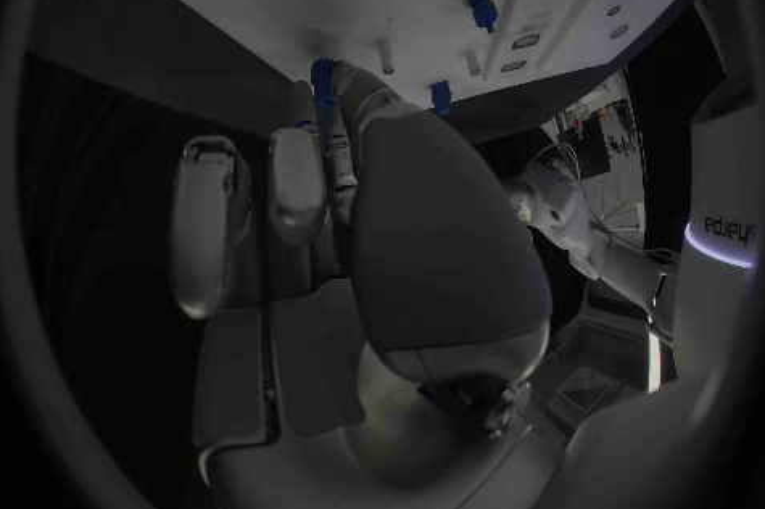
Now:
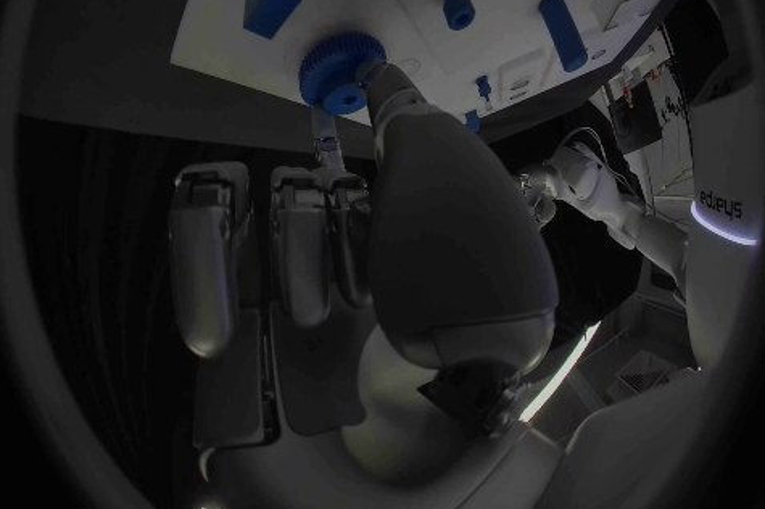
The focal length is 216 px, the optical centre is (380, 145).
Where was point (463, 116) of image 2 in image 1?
[425, 90]
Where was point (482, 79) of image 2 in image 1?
out of view
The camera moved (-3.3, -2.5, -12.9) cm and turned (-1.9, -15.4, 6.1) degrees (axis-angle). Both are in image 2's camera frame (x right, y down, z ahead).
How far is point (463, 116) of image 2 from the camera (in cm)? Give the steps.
Match in image 1: (425, 90)
Lens distortion: too large to triangulate
Depth ~ 32.4 cm
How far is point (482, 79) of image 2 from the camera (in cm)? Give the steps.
Match in image 1: out of view, so can't triangulate
Depth ~ 21.3 cm
